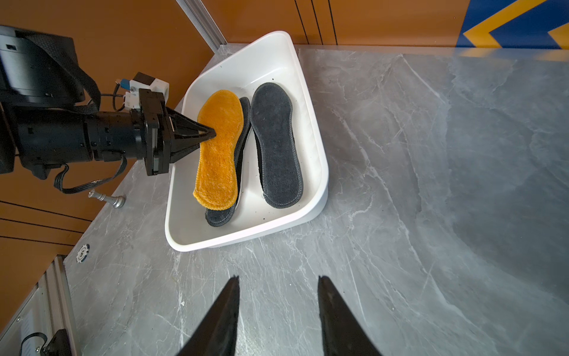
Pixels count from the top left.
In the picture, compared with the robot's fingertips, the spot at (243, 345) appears lower.
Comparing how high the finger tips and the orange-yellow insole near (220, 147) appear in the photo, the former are lower.
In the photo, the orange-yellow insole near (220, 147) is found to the left of the gripper.
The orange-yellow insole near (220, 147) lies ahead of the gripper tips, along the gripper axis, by 24.6 cm.
